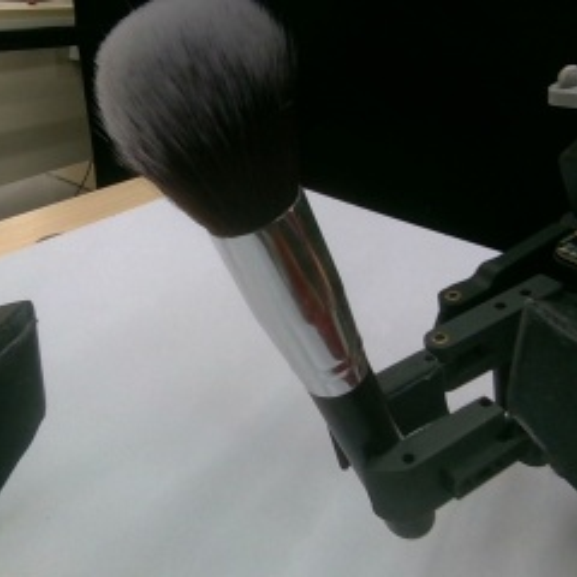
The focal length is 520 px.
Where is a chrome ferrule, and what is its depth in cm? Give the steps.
Location: (280, 263)
Edge pixels: (262, 323), (340, 284)
Apparent size = √((340 − 262)² + (323 − 284)²) = 87 px
True size ≈ 1.8 cm
Depth = focal length × true size ÷ apparent size = 520 × 1.8 ÷ 87 = 10.8 cm
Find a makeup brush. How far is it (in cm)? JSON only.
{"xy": [193, 75], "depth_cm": 7.5}
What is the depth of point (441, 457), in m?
0.13
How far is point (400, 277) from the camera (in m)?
0.43
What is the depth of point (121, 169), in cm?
145.3
